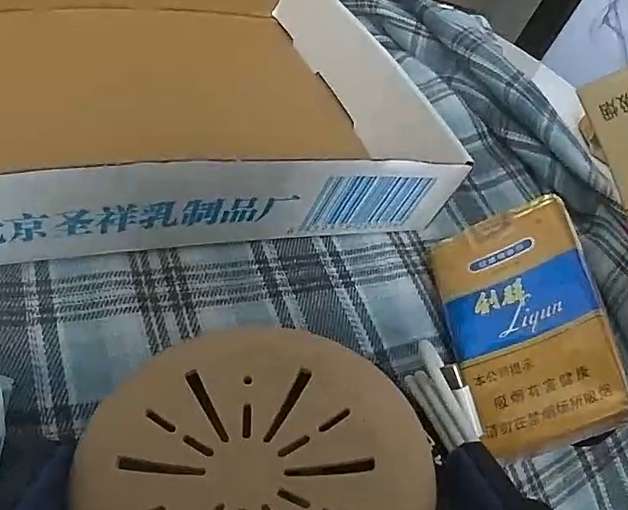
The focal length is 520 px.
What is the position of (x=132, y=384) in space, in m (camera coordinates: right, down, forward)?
(-0.040, 0.028, 0.107)

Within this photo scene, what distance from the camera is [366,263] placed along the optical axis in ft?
0.639

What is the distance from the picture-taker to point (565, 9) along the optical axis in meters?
1.644

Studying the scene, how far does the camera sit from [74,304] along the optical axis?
140 mm

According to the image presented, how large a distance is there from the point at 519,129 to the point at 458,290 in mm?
145

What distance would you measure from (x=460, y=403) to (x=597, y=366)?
4.8 cm

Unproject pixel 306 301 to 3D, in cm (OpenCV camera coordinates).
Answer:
(-0.2, 1.6, 17.3)

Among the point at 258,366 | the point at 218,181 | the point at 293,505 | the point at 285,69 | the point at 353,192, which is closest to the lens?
the point at 293,505

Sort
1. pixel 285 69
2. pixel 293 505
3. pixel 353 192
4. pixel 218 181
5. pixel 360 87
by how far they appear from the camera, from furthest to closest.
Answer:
pixel 285 69, pixel 360 87, pixel 353 192, pixel 218 181, pixel 293 505

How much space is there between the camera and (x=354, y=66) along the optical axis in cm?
24.5

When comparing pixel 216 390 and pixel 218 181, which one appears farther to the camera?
pixel 218 181

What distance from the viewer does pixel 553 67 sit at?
178.2cm

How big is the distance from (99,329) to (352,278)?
91 mm

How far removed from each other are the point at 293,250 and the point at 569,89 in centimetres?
43.9

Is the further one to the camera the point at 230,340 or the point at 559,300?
the point at 559,300

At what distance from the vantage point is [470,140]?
11.15 inches

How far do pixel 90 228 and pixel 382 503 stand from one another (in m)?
0.106

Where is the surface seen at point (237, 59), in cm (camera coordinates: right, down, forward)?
(-3.8, -10.2, 25.2)

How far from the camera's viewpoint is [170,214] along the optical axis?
0.478 feet

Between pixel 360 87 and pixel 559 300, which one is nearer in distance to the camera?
pixel 559 300

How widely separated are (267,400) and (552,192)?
232 millimetres

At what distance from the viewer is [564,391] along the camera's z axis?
0.459 ft

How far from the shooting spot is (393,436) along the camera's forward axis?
0.338 feet
